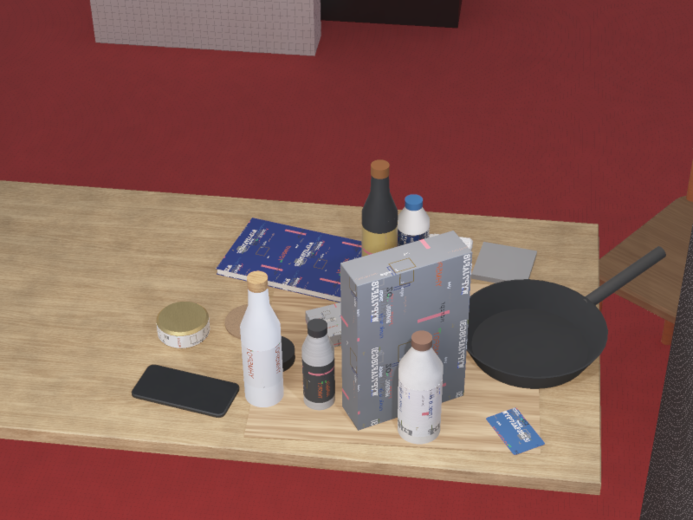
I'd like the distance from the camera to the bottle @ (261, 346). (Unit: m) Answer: 2.05 meters
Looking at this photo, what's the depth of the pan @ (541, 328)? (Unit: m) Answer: 2.26 meters
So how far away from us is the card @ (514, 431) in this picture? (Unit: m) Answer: 2.08 meters
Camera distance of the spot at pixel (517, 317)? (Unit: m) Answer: 2.28 meters
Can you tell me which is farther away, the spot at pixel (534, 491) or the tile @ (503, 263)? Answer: the spot at pixel (534, 491)
